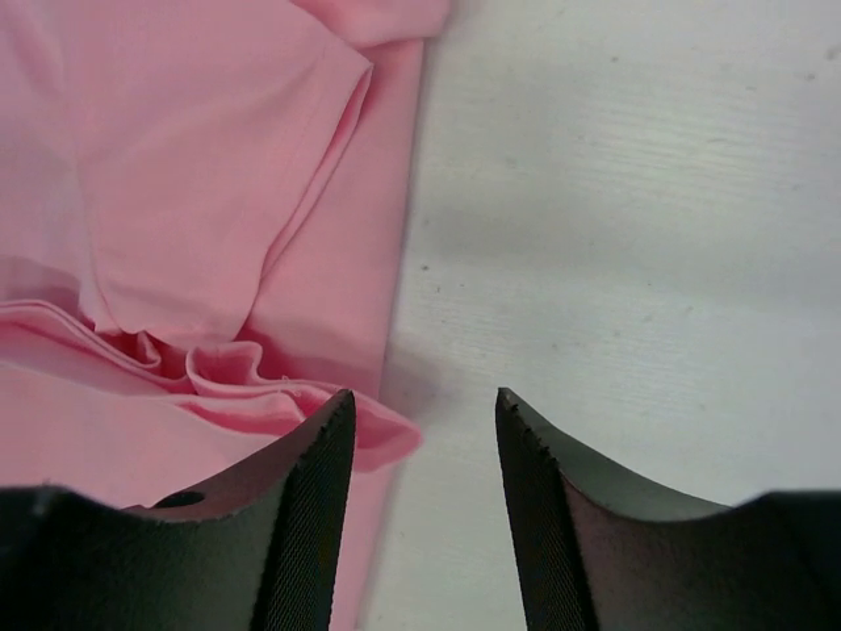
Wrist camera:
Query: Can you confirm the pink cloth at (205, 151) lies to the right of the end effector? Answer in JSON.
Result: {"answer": false}
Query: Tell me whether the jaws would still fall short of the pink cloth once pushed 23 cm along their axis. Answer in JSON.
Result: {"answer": false}
